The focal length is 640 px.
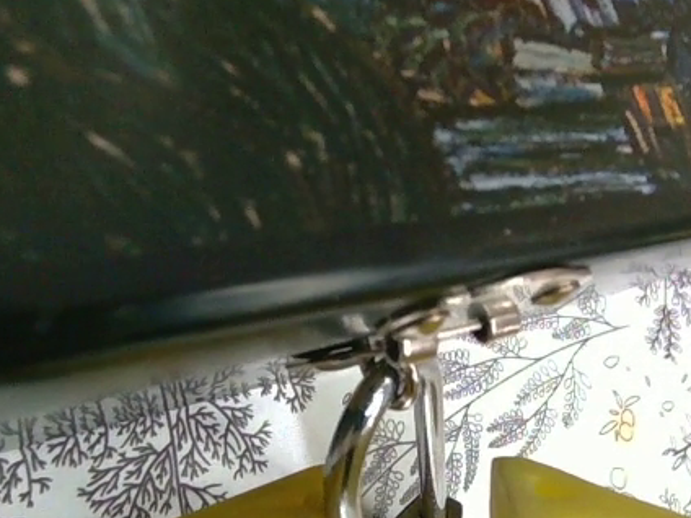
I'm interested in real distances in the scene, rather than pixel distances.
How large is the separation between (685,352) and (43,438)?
169 millimetres

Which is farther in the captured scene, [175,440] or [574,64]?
[175,440]

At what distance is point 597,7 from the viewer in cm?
6.5

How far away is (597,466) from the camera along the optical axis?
154mm

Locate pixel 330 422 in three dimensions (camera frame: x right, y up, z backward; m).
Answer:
(-0.003, -0.033, -0.128)

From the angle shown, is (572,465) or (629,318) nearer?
(572,465)

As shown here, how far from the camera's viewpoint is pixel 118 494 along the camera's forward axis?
0.357ft

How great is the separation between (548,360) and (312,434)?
6.7cm

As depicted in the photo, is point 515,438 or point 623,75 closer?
point 623,75

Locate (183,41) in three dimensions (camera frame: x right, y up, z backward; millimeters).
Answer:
(-10, 14, -42)

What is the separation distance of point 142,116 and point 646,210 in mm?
45

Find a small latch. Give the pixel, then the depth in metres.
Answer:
(453, 318), 0.057 metres

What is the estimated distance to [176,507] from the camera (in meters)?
0.112

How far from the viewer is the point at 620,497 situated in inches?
2.92

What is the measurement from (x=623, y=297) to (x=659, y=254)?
12.1 cm

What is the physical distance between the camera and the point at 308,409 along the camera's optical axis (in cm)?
12.7

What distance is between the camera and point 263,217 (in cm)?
4.0

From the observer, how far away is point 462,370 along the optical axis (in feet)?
0.477
